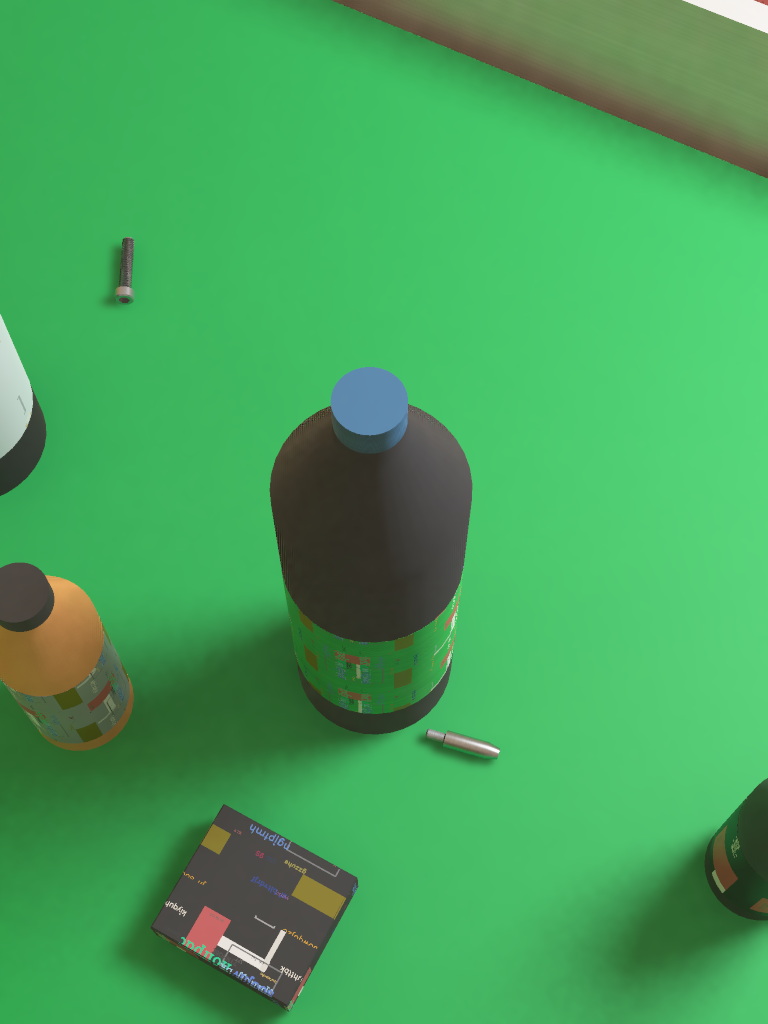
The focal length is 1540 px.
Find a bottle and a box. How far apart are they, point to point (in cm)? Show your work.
Bottle: pixel (60, 660), depth: about 74.4 cm
Box: pixel (255, 907), depth: about 79.6 cm
Offset in the image plane: about 16.0 cm
Depth offset = 79.6 - 74.4 = 5.2 cm
Straight-line distance = sqrt(offset in the image plane^2 + depth offset^2) = sqrt(16.0^2 + 5.2^2) = 16.8 cm
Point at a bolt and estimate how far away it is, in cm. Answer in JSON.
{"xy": [126, 271], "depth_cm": 97.4}
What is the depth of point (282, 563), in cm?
70.4
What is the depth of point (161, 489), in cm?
92.3
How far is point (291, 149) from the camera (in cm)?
102.5
